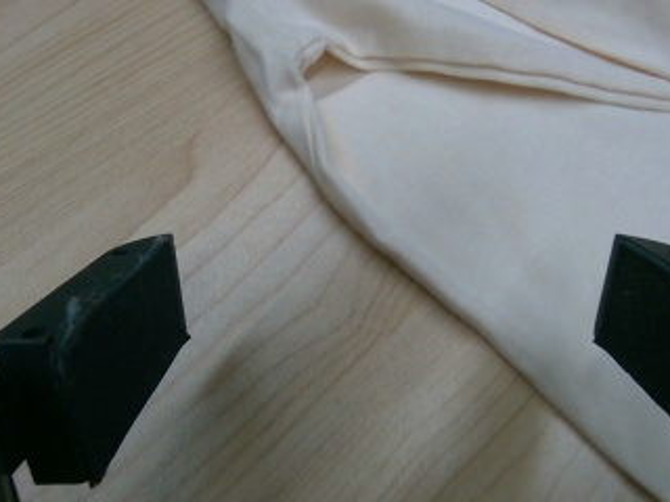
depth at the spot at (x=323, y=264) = 122 mm
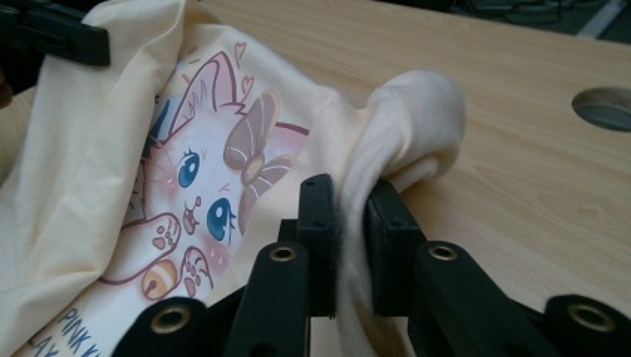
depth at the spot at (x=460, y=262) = 68 mm
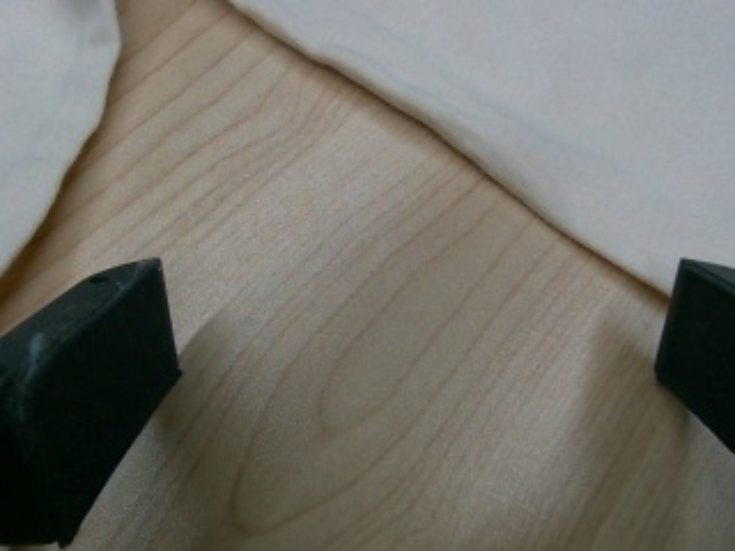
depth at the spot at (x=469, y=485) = 88 mm
